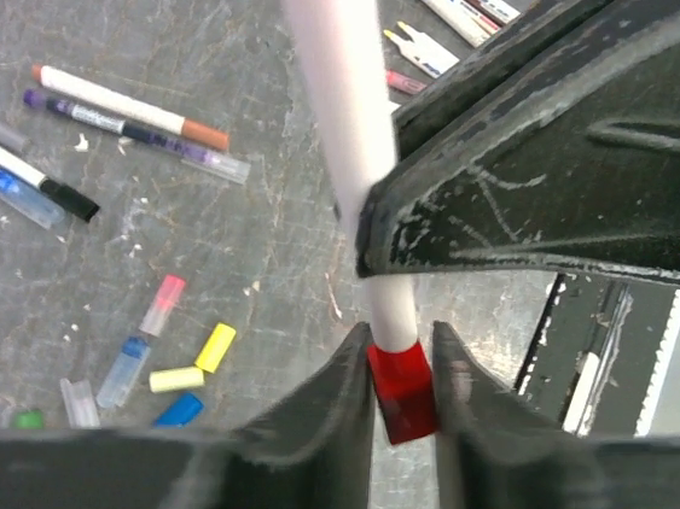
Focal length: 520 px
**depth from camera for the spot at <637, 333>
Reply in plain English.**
It's 42.5 centimeters away.

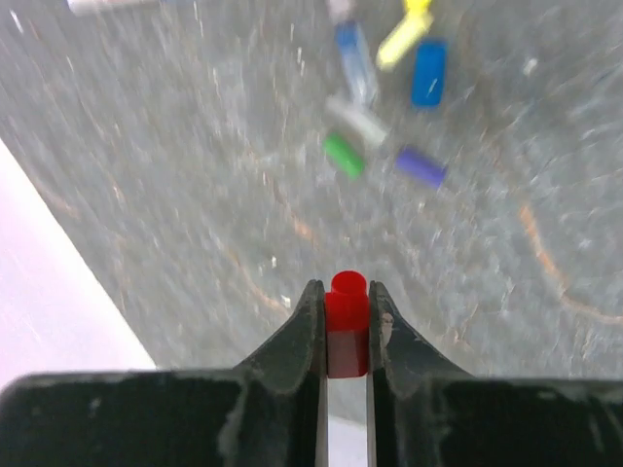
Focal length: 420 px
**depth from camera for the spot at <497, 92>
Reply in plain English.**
It's 21.0 centimeters away.

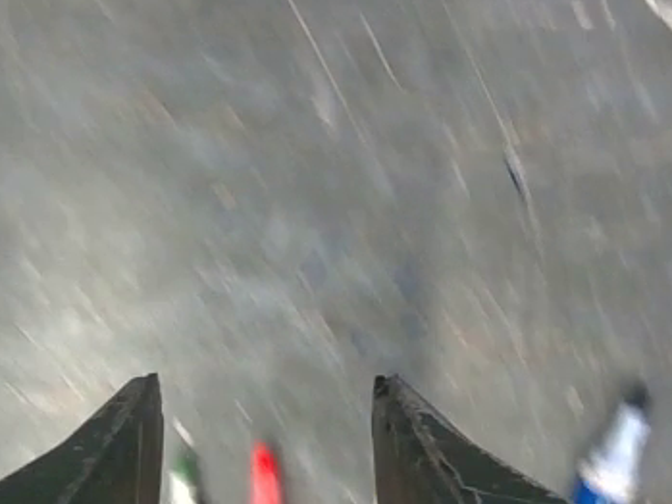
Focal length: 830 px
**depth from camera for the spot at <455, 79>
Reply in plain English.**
It's 24.7 centimeters away.

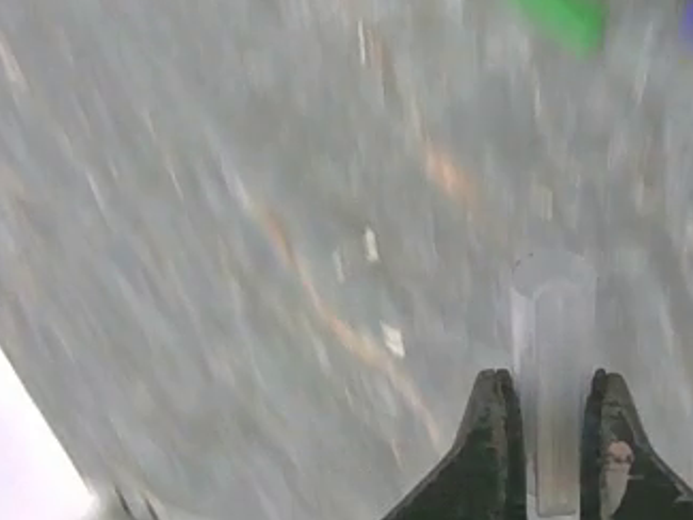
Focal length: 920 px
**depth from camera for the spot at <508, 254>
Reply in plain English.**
It's 32.3 centimeters away.

